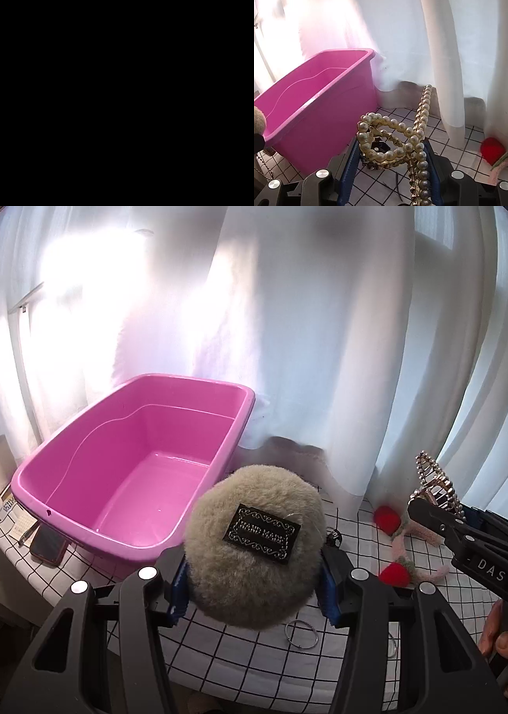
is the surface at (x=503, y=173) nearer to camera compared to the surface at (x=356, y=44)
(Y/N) Y
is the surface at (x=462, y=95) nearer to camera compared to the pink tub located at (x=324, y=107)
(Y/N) Y
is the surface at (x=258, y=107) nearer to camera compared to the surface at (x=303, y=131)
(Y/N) N
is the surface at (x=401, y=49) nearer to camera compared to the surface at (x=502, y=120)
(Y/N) N
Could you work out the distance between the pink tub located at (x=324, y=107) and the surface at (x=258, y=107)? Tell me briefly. About 0.249 m.
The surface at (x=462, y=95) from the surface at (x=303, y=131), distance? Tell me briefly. About 0.308 m.
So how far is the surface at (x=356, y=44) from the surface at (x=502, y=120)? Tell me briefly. Around 0.427 m, point to point.
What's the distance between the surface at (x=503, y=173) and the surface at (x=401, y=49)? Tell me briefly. It's about 0.386 m.
